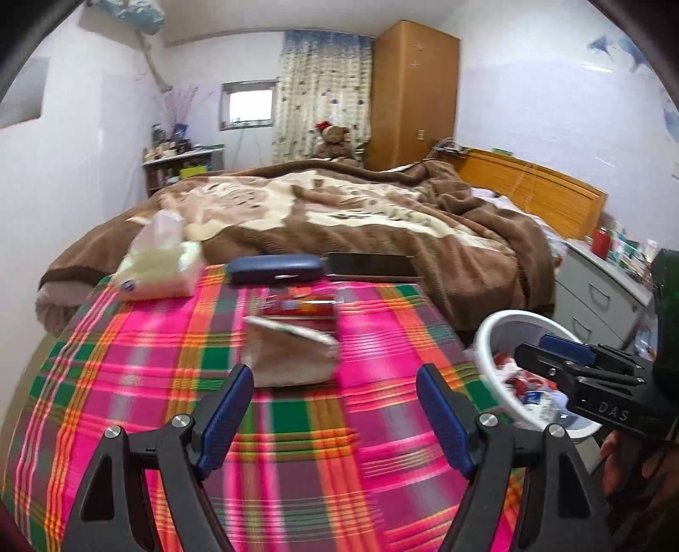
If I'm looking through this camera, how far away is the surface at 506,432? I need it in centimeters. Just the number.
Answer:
6.2
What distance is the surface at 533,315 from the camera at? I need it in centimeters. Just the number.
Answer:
34.6
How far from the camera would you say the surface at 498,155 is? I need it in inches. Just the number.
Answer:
49.2
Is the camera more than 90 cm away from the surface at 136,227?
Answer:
No
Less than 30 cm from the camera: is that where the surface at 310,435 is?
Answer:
Yes
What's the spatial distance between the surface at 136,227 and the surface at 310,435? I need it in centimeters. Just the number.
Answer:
70.4
